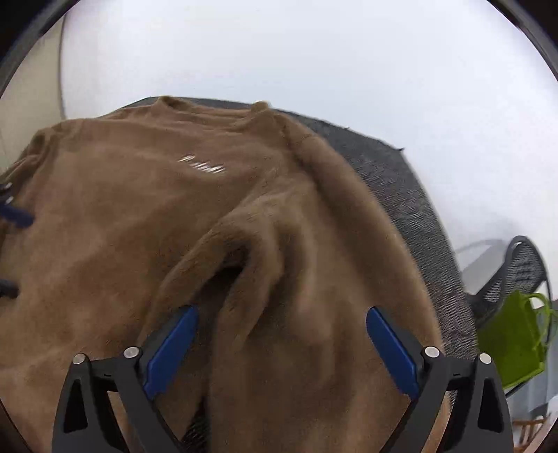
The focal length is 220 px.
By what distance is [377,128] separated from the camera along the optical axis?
491 millimetres

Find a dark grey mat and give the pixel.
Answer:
(400,181)

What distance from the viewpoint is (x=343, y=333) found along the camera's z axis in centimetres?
13.9

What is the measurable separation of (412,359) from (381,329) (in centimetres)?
3.0

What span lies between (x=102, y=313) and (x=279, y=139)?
11.29 inches

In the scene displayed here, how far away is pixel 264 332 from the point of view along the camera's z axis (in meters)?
0.13

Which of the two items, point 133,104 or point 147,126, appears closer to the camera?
point 147,126

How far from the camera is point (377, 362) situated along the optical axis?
0.13 metres

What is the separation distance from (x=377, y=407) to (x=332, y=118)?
61.1cm

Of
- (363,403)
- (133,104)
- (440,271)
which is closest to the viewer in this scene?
(363,403)

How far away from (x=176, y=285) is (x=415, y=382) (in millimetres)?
129

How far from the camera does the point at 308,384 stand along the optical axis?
11.5cm

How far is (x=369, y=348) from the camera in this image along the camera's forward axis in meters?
0.13

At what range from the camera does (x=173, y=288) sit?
11.6 cm

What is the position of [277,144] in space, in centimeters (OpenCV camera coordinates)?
(-0.4, -13.4, 27.2)

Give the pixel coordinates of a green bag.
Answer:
[513, 342]

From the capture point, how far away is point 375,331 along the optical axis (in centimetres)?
9.8

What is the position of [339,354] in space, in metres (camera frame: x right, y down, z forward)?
(0.040, 0.077, 0.130)

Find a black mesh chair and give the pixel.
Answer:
(523, 268)

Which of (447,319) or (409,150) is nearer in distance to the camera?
(447,319)
